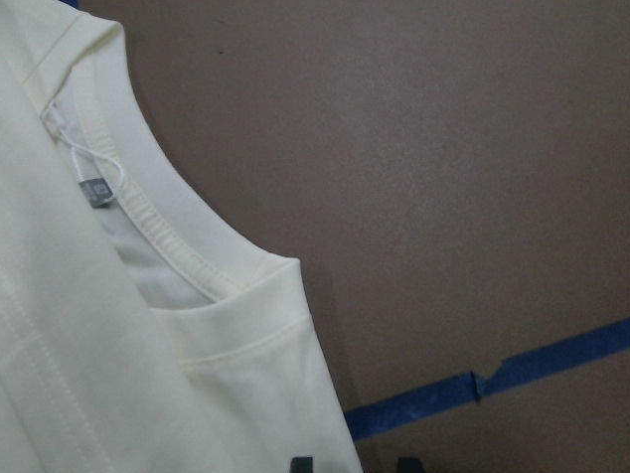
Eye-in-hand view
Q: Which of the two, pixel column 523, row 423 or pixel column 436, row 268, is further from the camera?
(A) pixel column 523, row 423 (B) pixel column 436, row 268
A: B
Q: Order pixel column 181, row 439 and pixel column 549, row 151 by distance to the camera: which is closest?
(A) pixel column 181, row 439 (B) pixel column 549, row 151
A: A
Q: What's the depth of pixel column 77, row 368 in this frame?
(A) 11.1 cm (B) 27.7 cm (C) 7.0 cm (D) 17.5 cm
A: D
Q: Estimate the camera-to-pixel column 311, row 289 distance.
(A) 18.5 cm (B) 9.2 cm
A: A
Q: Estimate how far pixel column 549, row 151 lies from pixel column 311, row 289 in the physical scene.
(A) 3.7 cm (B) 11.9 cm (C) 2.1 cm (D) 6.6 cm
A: B
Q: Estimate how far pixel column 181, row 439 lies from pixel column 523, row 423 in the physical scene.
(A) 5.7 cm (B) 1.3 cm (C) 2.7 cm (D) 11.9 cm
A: D
